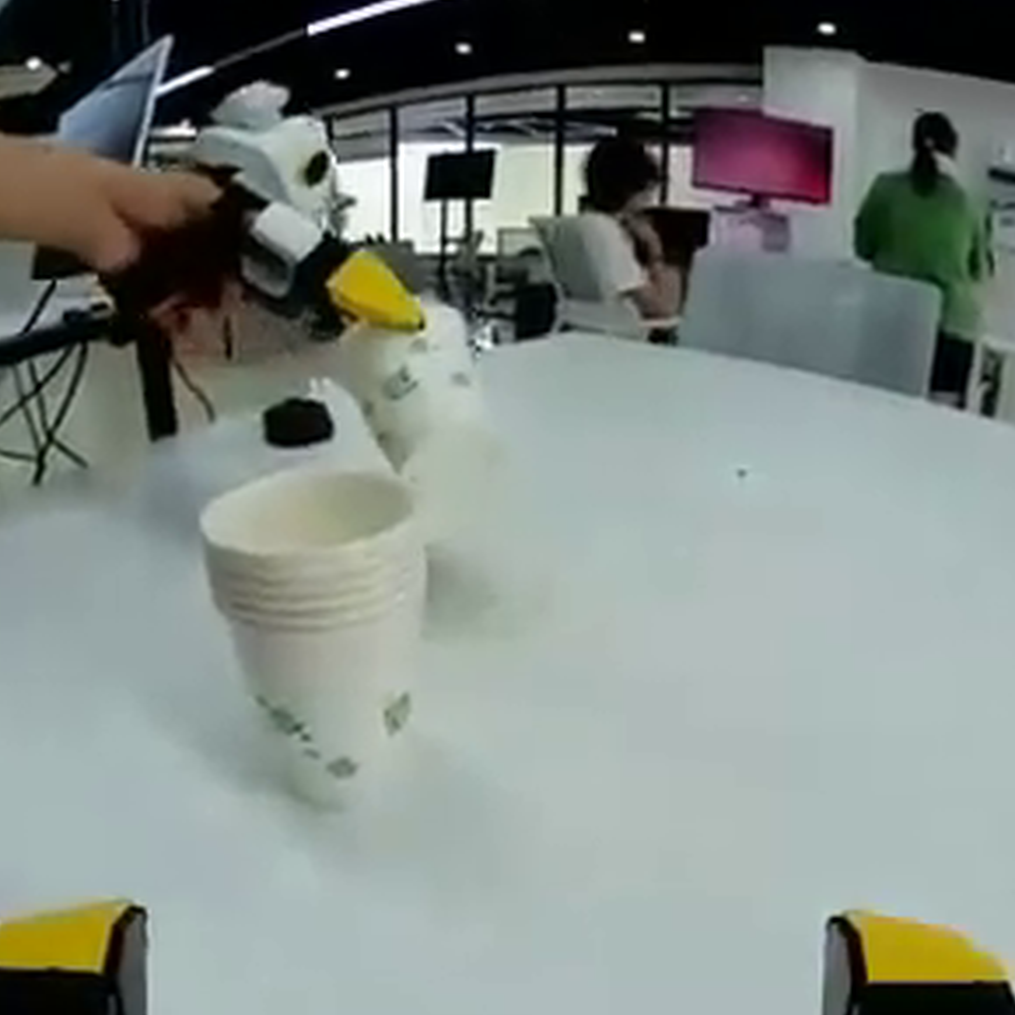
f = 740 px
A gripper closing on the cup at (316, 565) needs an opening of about 6.1 cm.
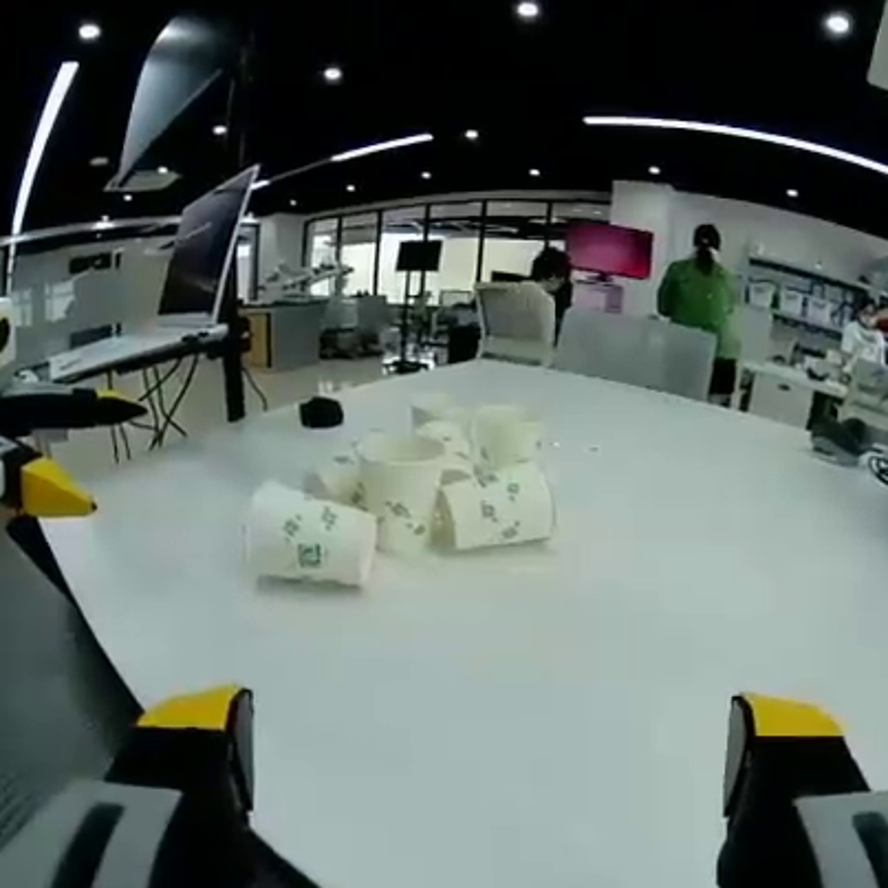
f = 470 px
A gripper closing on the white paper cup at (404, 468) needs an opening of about 5.5 cm.
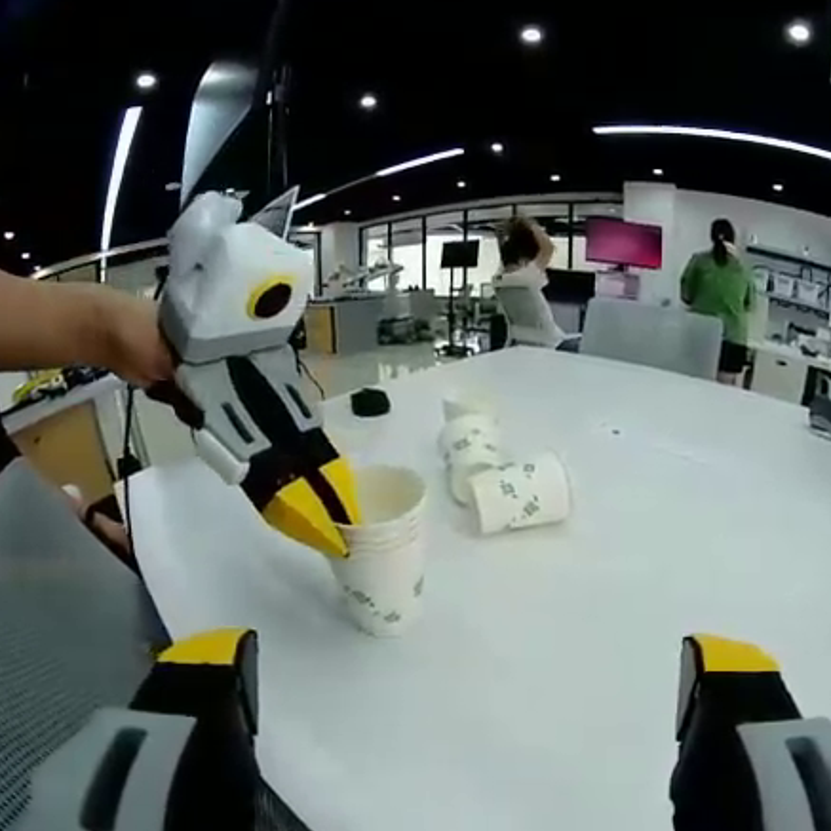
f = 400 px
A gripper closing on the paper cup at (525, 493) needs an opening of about 5.7 cm.
